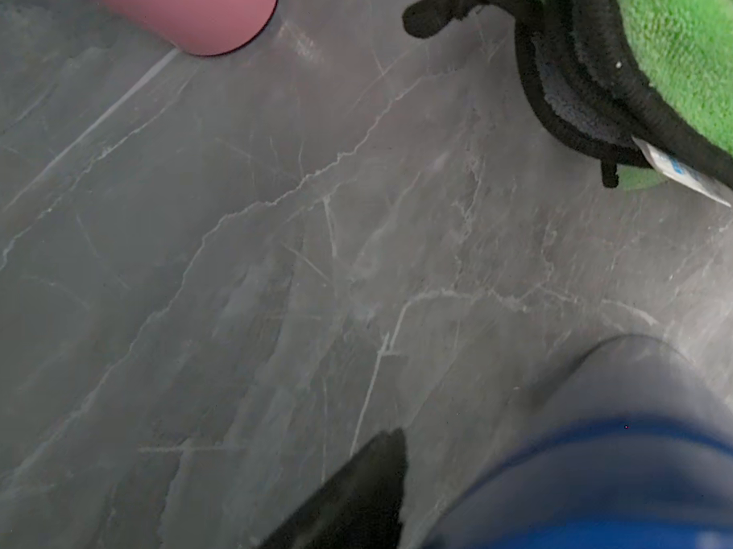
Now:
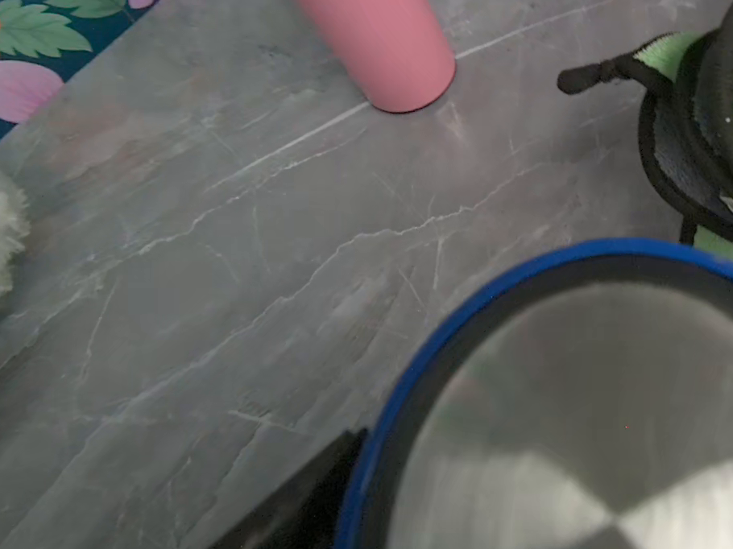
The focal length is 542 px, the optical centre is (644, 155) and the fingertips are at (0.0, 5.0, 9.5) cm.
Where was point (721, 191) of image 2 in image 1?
[630, 133]
